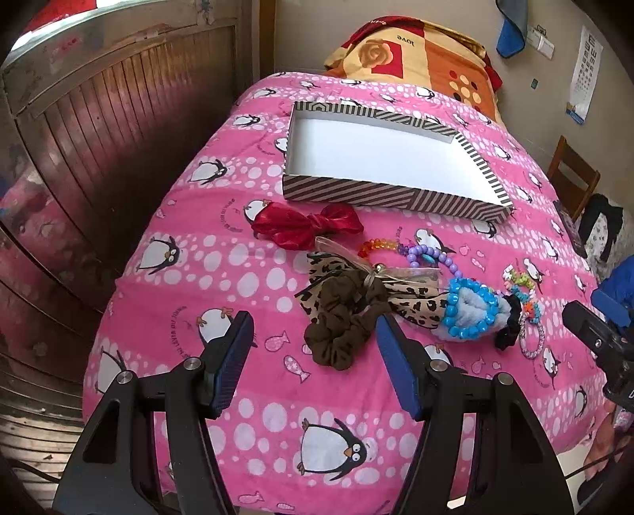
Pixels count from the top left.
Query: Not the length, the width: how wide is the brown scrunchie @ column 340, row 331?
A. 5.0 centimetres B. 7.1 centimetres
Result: A. 5.0 centimetres
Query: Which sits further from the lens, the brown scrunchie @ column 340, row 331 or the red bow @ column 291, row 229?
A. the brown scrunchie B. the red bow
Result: B. the red bow
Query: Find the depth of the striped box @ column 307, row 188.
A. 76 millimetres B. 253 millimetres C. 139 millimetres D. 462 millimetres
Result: B. 253 millimetres
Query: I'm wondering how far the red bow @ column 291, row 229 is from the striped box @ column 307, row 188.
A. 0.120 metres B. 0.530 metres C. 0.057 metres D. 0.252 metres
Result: C. 0.057 metres
